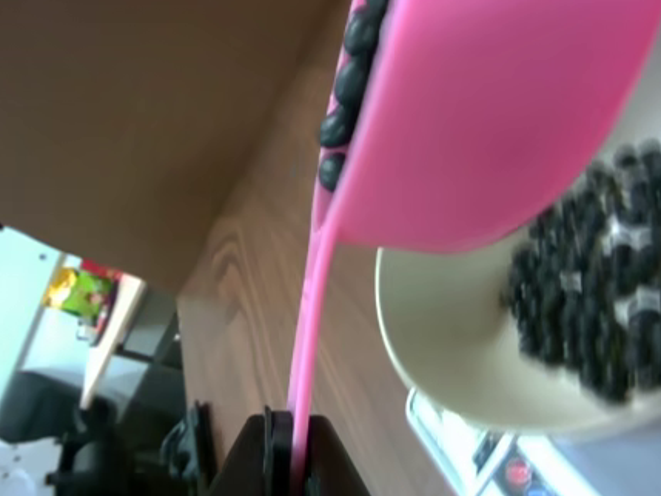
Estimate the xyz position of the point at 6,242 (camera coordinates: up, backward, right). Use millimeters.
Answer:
(27, -2295, -1571)

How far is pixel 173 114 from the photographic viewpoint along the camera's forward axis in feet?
2.836

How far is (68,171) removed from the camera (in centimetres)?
85.0

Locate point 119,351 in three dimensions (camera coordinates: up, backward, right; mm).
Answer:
(-520, -2410, -1057)

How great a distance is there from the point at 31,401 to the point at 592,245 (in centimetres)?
279.3

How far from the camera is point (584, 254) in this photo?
230 mm

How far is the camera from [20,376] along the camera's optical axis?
248.2 cm

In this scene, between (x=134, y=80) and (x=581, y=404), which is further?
(x=134, y=80)

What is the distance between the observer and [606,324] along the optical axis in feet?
0.688

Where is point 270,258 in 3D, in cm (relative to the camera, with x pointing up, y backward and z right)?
(-1.3, -65.7, -8.0)

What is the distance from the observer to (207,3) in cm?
81.9

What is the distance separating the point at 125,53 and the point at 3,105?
0.218 m

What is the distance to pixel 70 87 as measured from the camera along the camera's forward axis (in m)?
0.799

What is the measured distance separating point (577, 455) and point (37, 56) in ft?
2.924

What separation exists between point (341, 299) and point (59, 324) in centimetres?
250.2

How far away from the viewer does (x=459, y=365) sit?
22.4cm

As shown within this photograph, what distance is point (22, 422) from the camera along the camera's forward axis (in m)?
2.309

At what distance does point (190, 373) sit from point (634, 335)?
0.683m

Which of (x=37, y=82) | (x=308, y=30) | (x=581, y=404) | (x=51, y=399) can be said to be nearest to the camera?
(x=581, y=404)

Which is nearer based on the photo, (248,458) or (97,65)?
(248,458)

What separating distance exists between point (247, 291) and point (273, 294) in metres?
0.093

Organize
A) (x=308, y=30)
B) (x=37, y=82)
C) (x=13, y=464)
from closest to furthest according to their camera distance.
(x=13, y=464) → (x=37, y=82) → (x=308, y=30)

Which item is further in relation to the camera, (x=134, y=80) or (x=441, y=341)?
(x=134, y=80)
